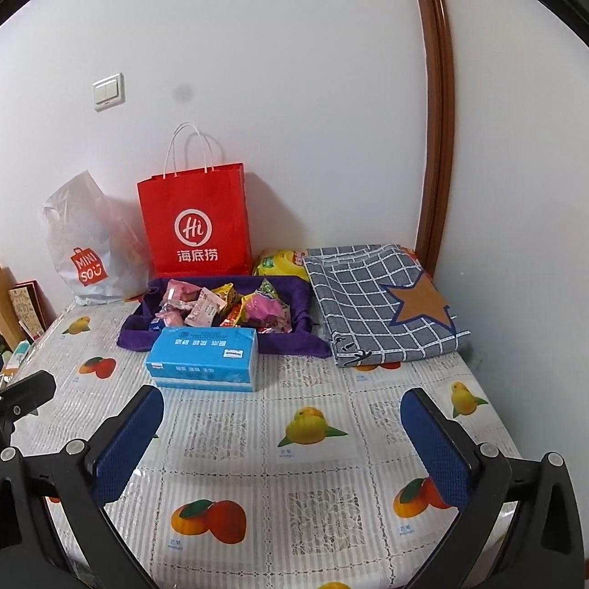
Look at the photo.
Which way does the red paper bag at [195, 211] travel if it's shoved outward, away from the photo's middle, right or left?
left
Would the centre of the photo get closer to the brown star if the brown star were nudged slightly rightward?
no
Suppose the left side of the image were blacked out. Would the brown star be hidden?
no
Would turning the camera left swing it toward or away from the purple cloth tray at [134, 336]?
toward
If the camera pans right, does the purple cloth tray at [134, 336] leave the frame later or earlier than whatever is at the centre right now?
earlier
